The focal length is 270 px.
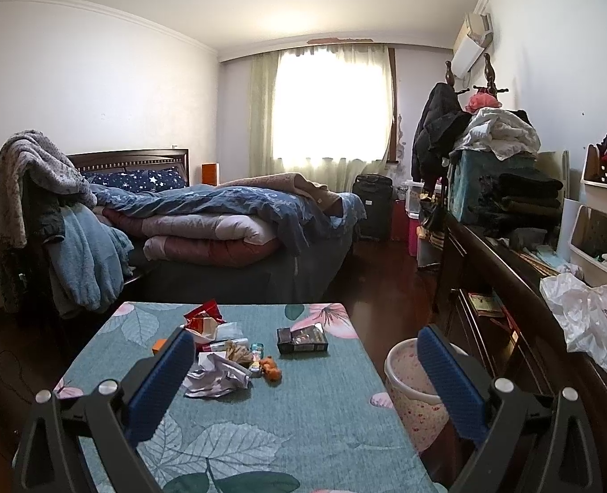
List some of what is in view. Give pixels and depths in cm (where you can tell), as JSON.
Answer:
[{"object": "white speckled bin", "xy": [414, 393], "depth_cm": 45.1}, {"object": "plastic bag", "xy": [596, 324]}, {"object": "dark box", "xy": [303, 340], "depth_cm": 47.8}, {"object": "small orange scrap", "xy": [272, 369], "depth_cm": 40.2}, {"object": "dark dresser", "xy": [507, 293], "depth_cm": 54.6}]

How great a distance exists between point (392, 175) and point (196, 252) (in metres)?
2.755

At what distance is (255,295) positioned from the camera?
85.9 cm

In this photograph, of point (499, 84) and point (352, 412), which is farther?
point (499, 84)

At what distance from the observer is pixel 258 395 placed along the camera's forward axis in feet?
1.203

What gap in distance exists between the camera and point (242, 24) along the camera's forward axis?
7.900ft

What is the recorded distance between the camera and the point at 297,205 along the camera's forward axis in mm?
890

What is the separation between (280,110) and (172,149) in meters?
1.445

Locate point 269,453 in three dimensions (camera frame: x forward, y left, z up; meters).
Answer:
(0.266, 0.044, -0.257)

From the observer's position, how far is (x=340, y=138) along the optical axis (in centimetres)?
313.8

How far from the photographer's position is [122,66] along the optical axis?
1.820m

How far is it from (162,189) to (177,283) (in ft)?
5.528

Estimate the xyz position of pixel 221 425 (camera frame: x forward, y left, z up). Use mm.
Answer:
(303, 114, -244)

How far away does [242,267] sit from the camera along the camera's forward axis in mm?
862

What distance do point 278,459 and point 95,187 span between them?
164.9 cm

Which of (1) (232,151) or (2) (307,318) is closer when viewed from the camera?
(2) (307,318)

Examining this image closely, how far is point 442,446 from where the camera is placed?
641 millimetres

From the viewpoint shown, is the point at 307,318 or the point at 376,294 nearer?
the point at 307,318
